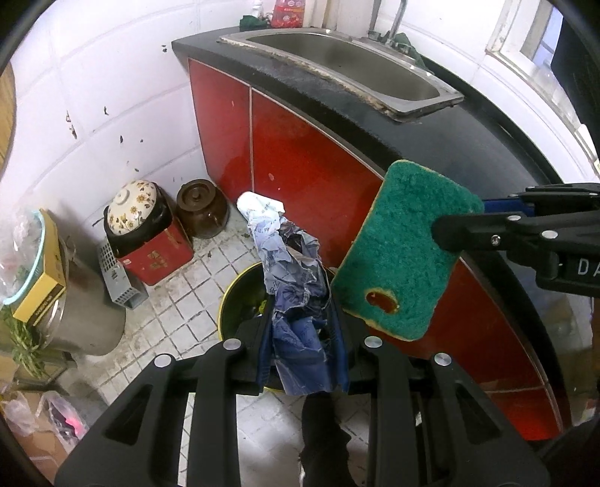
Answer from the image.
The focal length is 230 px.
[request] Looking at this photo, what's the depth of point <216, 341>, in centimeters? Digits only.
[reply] 76.7
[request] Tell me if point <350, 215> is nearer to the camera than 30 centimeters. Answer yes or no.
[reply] No
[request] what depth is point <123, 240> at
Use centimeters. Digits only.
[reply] 58.9
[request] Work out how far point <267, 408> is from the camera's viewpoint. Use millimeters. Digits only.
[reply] 672
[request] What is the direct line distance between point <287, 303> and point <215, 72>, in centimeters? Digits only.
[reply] 56.1
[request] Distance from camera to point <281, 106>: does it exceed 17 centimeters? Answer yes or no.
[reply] Yes
